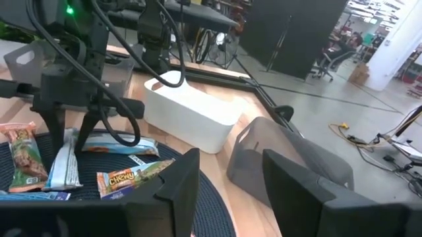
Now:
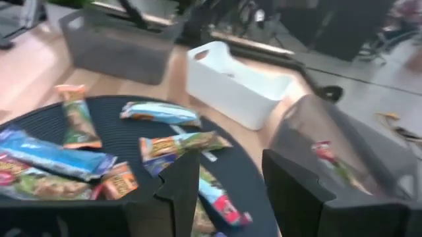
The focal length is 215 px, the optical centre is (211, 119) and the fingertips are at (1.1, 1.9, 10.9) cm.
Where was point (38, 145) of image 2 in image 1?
out of view
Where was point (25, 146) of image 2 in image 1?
out of view
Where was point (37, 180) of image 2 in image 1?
out of view
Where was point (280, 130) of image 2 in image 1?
[235, 152]
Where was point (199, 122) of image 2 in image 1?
[156, 150]
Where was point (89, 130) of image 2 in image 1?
[39, 170]
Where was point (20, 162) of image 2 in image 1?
out of view
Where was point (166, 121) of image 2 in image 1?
[122, 152]
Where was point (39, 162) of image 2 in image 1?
out of view
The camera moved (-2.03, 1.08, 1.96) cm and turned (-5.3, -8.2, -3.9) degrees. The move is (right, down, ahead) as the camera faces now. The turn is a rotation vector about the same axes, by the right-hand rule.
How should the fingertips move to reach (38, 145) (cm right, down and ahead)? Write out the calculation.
In image 1: out of view, so can't triangulate
Depth by eye ≈ 25.3 cm
Right of the camera ≈ -20.6 cm
Down from the camera ≈ 3.0 cm
From the fingertips = (right, down, depth) − fingertips = (-20.6, 3.0, 25.3) − (1.1, 1.9, 10.9) = (-21.7, 1.1, 14.4) cm
Between the fingers? no
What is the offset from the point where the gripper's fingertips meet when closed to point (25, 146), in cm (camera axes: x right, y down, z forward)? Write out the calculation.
In image 1: out of view, so can't triangulate
Depth by eye ≈ 24.8 cm
Right of the camera ≈ -21.8 cm
Down from the camera ≈ 3.1 cm
From the fingertips = (right, down, depth) − fingertips = (-21.8, 3.1, 24.8) − (1.1, 1.9, 10.9) = (-22.9, 1.2, 13.9) cm
Between the fingers? no
